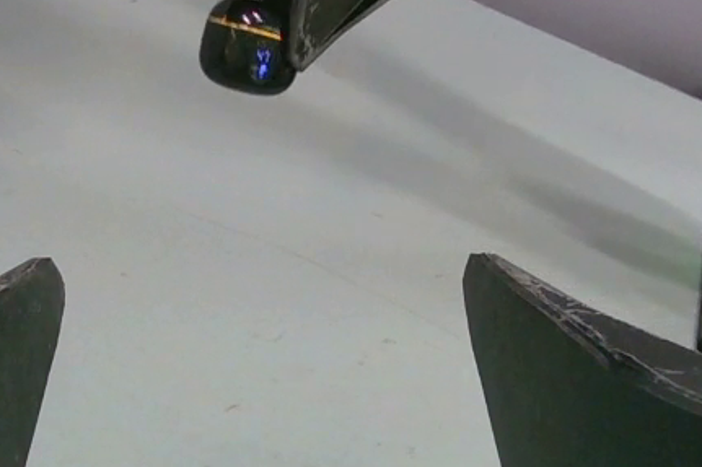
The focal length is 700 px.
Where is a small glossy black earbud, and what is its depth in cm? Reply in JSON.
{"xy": [246, 65], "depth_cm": 33.5}
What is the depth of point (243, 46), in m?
0.332
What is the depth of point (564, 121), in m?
0.635
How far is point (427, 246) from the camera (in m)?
0.497
